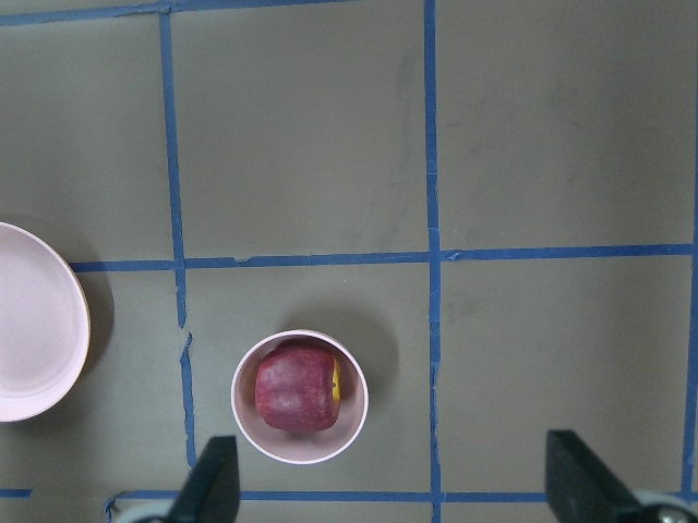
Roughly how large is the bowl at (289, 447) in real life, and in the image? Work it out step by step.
Actual size ≈ 12.1 cm
Edges: (231, 396), (368, 396)
Apparent size = 368 - 231 = 137 px
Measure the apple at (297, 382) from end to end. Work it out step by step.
Actual size ≈ 7.4 cm
Edges: (297, 344), (297, 430)
Apparent size = 430 - 344 = 86 px
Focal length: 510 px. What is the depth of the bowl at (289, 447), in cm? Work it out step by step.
Depth = focal length × actual size / apparent size = 510 × 12.1 / 137 = 45.0 cm
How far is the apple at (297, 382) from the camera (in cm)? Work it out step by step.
Depth = focal length × actual size / apparent size = 510 × 7.4 / 86 = 43.9 cm
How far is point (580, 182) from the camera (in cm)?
45.4
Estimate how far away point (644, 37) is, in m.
0.44
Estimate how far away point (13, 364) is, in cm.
50.5
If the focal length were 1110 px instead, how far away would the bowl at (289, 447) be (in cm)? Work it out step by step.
Depth = focal length × actual size / apparent size = 1110 × 12.1 / 137 = 98.0 cm
